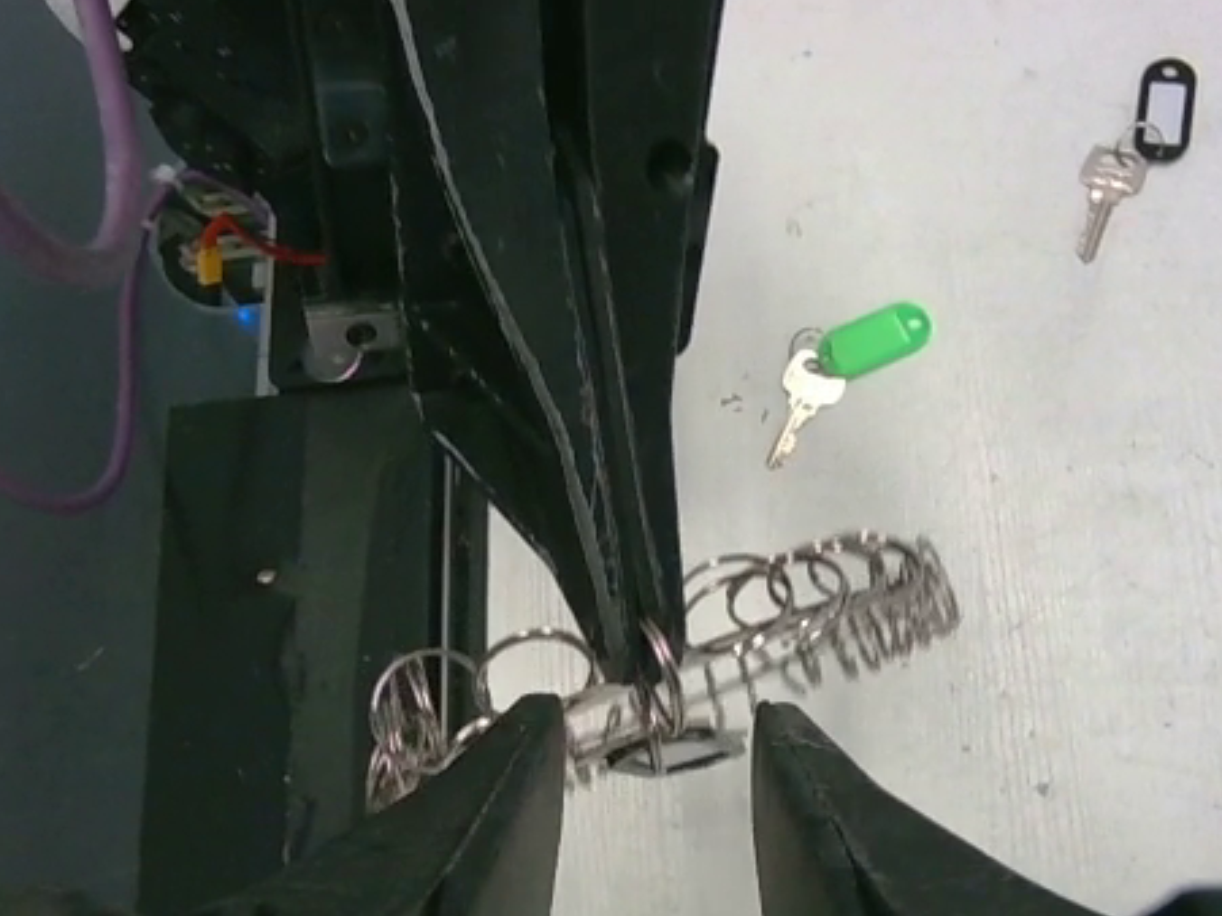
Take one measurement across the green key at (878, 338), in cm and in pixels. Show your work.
True size ≈ 4.7 cm
Endpoints: (823, 361), (928, 319)
Size in pixels = √((928 - 823)² + (361 - 319)²) = 113 px
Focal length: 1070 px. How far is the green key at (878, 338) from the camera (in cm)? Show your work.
Distance = focal length × true size / size in pixels = 1070 × 4.7 / 113 = 44.5 cm
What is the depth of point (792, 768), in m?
0.113
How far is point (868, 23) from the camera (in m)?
0.481
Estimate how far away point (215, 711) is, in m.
0.472
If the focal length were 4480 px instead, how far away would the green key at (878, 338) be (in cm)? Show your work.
Distance = focal length × true size / size in pixels = 4480 × 4.7 / 113 = 186.3 cm
